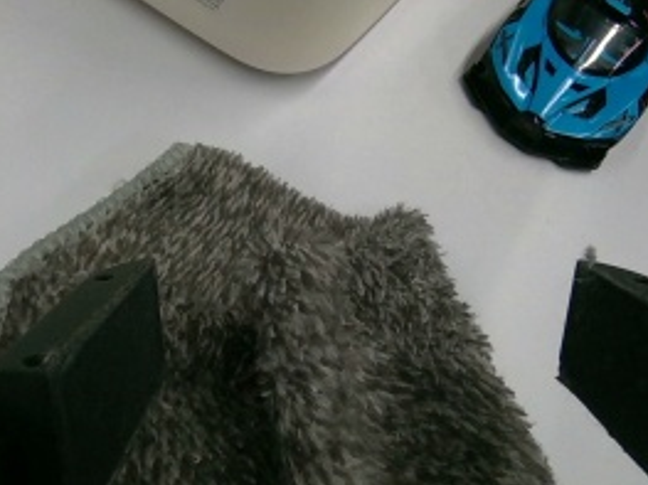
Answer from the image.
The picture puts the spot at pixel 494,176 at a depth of 21 cm.
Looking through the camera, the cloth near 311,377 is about 9 cm away.
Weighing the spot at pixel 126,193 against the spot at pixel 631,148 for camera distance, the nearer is the spot at pixel 126,193.
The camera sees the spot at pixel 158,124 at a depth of 19 cm.
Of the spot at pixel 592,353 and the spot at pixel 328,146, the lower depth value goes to the spot at pixel 592,353.
